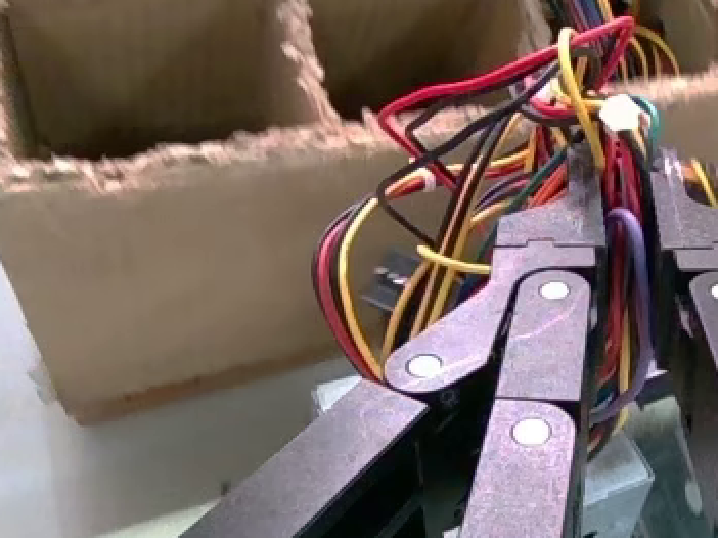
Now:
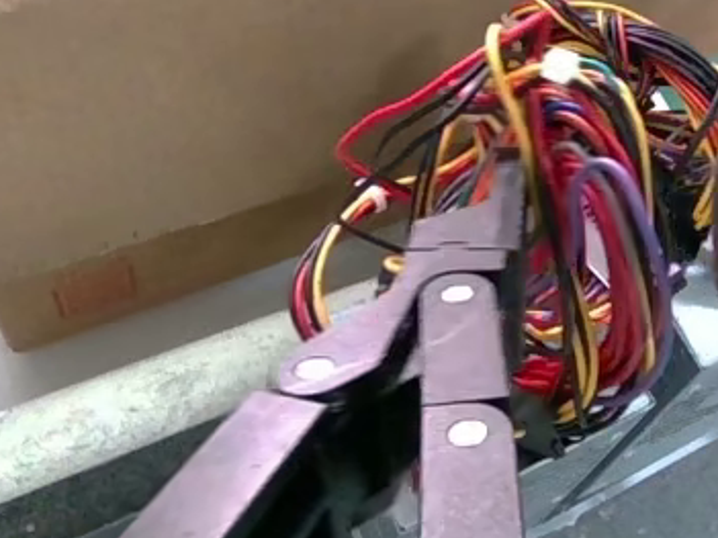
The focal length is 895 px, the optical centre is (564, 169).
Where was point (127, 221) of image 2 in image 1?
[208, 354]
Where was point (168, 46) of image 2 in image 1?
[274, 226]
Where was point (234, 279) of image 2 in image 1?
[292, 368]
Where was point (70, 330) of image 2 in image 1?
[134, 407]
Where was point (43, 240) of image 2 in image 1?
[129, 368]
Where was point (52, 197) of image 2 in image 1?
[143, 337]
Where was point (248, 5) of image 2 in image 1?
[353, 194]
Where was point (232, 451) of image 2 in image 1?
on the gripper
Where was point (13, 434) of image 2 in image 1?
out of view
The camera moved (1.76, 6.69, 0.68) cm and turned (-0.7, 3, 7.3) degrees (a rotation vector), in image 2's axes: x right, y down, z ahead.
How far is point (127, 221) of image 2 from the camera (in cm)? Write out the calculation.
Same point in image 1: (208, 354)
Lens distortion: small
With the camera's turn undone = (208, 354) rotated by (0.7, -3, -7.3) degrees = (180, 394)
Parallax in y = 394 - 221 = 173 px
Pixels from centre = 394 - 169 = 225 px
Depth = (focal length * move down - pixels from centre * move ahead) / parallax = (895 * 6.69 - 225 * 0.68) / 173 = (5987.55 - 153) / 173 = 5834.55 / 173 = 33.7 cm
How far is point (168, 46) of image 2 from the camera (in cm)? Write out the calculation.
Same point in image 1: (274, 226)
Lens distortion: small
With the camera's turn undone = (274, 226) rotated by (0.7, -3, -7.3) degrees = (231, 256)
Parallax in y = 256 - 46 = 210 px
Pixels from centre = 256 - 169 = 87 px
Depth = (focal length * move down - pixels from centre * move ahead) / parallax = (895 * 6.69 - 87 * 0.68) / 210 = (5987.55 - 59.16) / 210 = 5928.39 / 210 = 28.2 cm
